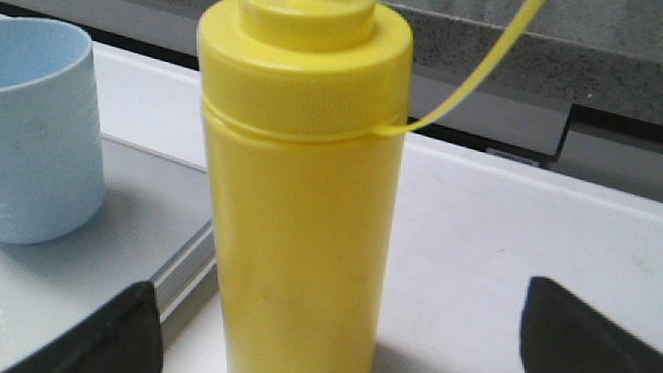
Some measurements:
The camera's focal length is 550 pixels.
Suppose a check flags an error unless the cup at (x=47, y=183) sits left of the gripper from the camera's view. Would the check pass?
yes
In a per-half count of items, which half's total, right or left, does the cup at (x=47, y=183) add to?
left
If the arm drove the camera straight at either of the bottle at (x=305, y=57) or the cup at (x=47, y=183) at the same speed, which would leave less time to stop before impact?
the bottle
